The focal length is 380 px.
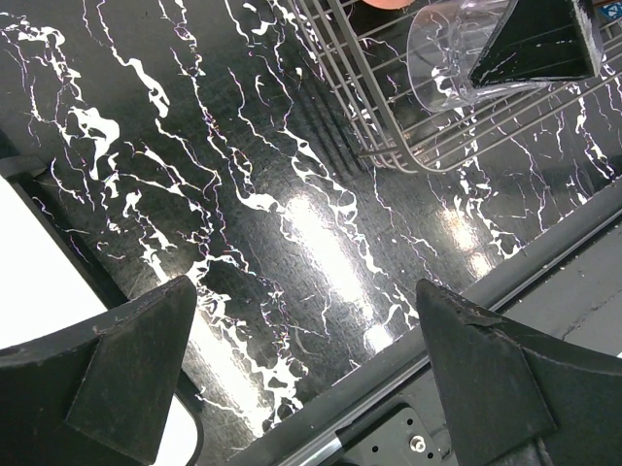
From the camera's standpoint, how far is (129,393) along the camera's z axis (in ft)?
0.31

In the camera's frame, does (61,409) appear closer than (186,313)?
Yes

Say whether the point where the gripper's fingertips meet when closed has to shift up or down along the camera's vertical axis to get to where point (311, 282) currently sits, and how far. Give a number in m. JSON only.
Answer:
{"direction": "down", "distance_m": 0.022}

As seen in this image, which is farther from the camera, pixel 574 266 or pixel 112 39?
pixel 574 266

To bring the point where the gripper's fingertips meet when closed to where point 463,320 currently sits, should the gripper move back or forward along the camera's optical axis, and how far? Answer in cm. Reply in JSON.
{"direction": "back", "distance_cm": 4.3}

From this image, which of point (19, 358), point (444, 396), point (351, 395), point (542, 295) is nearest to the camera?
point (19, 358)

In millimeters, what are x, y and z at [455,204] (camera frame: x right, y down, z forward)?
(140, -32, 371)

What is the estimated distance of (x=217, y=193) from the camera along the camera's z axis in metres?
0.32

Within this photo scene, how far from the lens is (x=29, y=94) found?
289 millimetres

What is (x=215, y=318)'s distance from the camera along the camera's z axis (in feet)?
1.05

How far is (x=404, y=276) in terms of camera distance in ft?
1.18

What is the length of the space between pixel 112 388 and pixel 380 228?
292 mm

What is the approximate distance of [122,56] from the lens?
30.4 cm

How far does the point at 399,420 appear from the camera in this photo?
351 millimetres

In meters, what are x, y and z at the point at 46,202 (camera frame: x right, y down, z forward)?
(-0.207, -0.027, 0.291)

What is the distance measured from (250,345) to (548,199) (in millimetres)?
337

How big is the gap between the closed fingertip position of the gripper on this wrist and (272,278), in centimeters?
18.5

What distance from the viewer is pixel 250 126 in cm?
32.7

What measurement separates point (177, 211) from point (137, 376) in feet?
0.76

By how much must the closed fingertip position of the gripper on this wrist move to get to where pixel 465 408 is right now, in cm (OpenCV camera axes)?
(4.4, 2.9, -4.4)

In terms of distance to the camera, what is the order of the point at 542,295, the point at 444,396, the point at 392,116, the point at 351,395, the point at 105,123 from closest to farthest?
the point at 444,396, the point at 392,116, the point at 105,123, the point at 351,395, the point at 542,295

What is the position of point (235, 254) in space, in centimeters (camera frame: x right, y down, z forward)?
(-6.5, 1.5, 32.4)

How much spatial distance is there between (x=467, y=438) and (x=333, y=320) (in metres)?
0.24

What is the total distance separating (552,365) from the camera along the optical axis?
0.07m

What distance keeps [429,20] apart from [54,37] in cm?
28.7

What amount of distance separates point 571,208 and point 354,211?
246mm

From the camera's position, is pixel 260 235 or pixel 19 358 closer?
pixel 19 358
